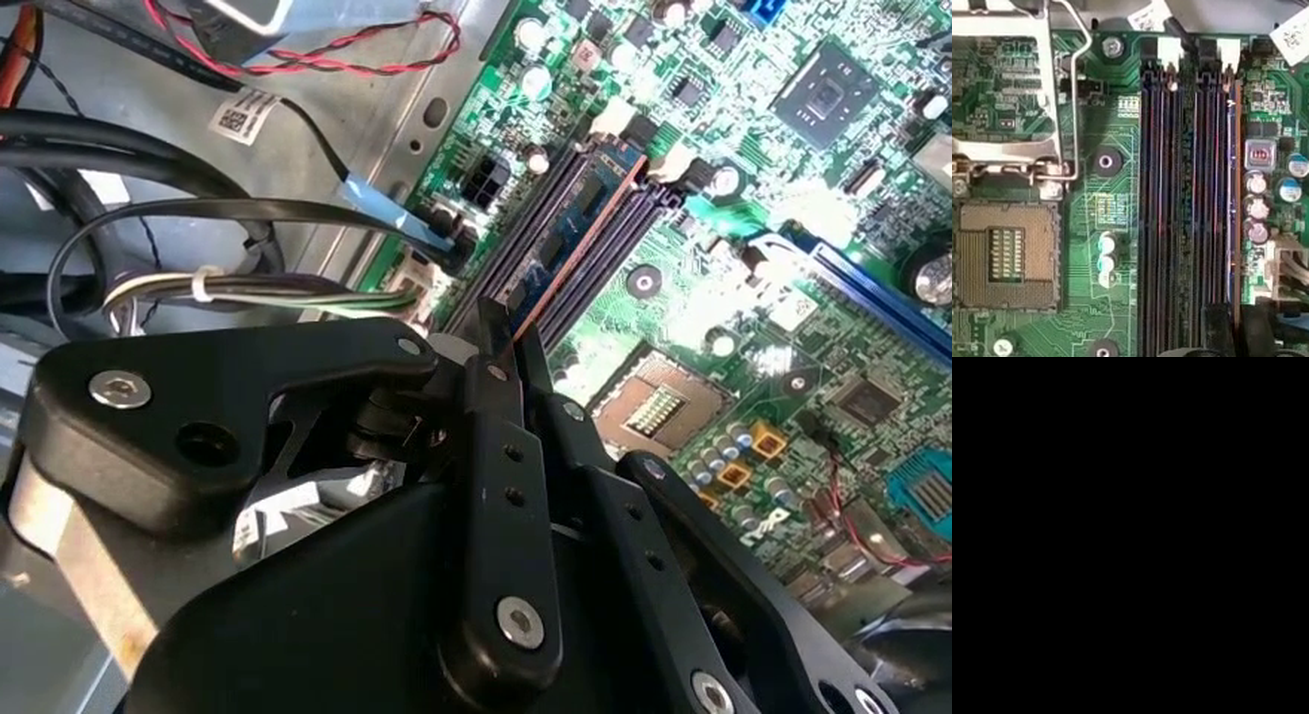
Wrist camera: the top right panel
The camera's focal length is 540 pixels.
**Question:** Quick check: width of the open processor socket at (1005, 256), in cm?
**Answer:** 4.1 centimetres, roughly.

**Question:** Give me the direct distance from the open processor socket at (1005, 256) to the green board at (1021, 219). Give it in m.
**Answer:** My estimate is 0.016 metres.

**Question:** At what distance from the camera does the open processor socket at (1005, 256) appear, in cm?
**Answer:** Somewhere near 20.5 centimetres.

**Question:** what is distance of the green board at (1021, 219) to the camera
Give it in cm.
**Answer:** It's about 20.4 centimetres away.

